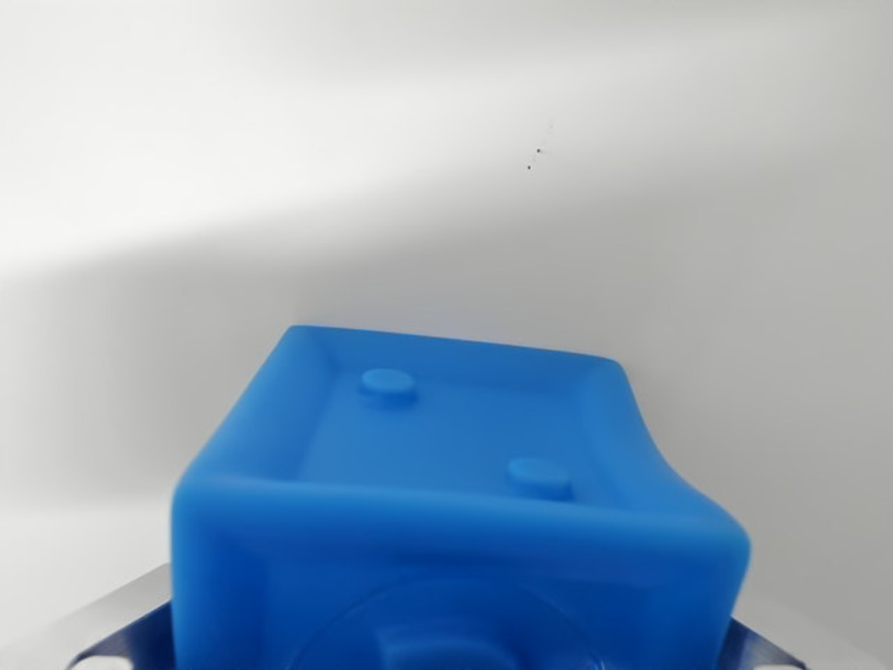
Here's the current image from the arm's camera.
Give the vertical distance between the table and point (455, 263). 0.000 m
